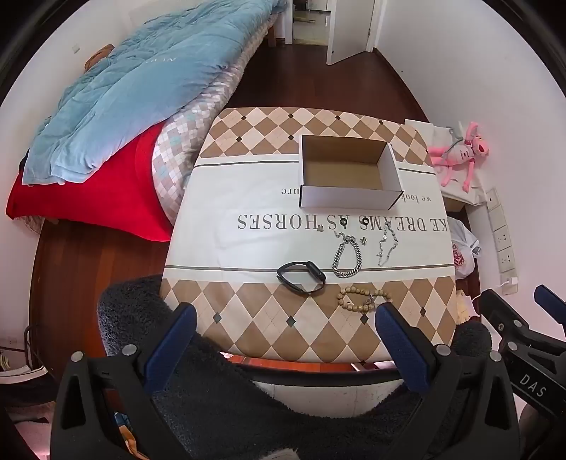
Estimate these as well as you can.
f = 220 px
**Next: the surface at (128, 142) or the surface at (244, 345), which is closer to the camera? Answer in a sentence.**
Pretty sure it's the surface at (244, 345).

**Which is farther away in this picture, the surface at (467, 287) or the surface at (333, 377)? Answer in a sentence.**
The surface at (467, 287) is more distant.

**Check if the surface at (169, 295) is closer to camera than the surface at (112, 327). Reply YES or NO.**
NO

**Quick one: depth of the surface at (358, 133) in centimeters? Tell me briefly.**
Close to 47.2 cm.

